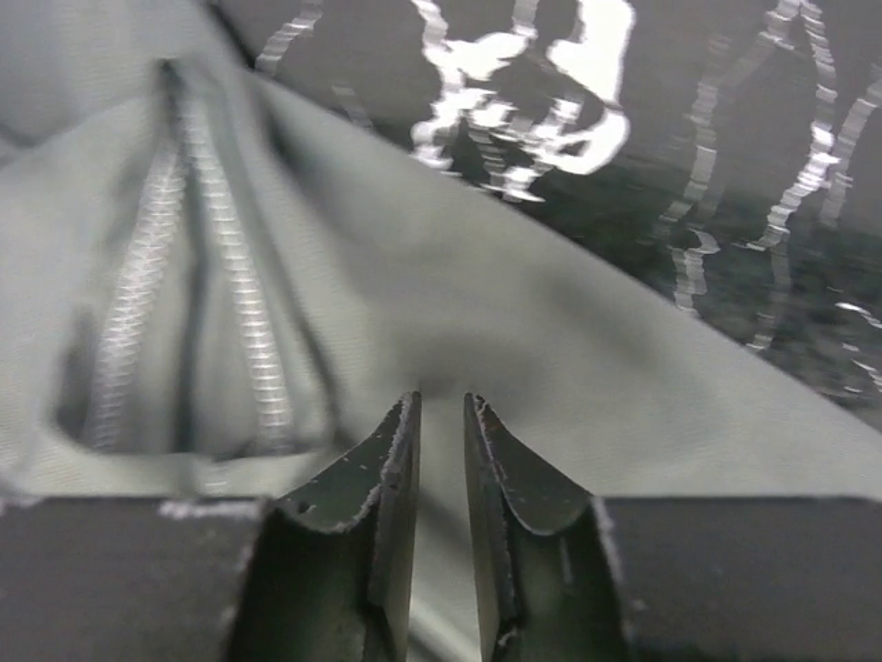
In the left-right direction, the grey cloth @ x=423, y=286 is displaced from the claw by 0.4 centimeters left.
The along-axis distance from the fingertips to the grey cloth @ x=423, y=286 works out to 2.5 centimeters.
